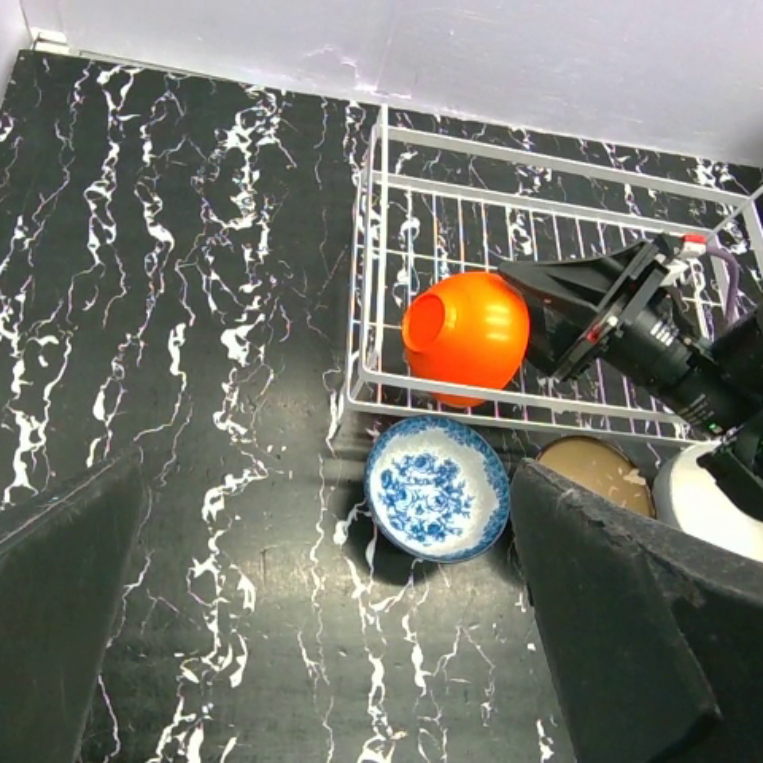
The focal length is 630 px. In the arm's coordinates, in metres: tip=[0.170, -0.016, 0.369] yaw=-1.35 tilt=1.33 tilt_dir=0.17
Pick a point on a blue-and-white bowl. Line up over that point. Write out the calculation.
Blue-and-white bowl: at (436, 484)
Spot straight below the gripper: (231, 617)
Offset right in the image ≈ 0.164 m
Offset up in the image ≈ 0.111 m
Image right, in the arm's axes = (cos(yaw), sin(yaw)) = (cos(-1.35), sin(-1.35)) = (0.219, -0.976)
Image up, in the arm's axes = (-sin(yaw), cos(yaw)) = (0.976, 0.219)
Move = offset right × image right + offset up × image up = 0.164 × (0.219, -0.976) + 0.111 × (0.976, 0.219) = (0.144, -0.136) m
Target = tip + move = (0.170, -0.016) + (0.144, -0.136) = (0.314, -0.152) m
Length of the move = √(0.144² + (-0.136)²) = 0.198 m
Lined up already (within 0.02 m)? 0.198 ≥ 0.02, so no
